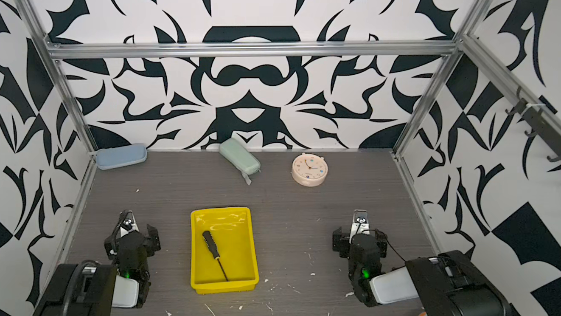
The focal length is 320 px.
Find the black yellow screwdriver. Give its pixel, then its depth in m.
(209, 241), 0.962 m
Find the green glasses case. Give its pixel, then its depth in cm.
(248, 165), 115.4 cm
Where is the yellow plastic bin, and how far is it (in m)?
(230, 229), 1.031 m
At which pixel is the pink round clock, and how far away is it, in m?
(308, 170), 1.143 m
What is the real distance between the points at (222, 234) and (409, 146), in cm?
80.0
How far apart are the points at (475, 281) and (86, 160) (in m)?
1.26
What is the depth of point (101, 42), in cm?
95.1
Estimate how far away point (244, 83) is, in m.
1.07
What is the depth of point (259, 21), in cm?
91.4
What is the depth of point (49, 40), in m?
0.93
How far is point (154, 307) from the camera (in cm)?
86.8
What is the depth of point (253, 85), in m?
1.07
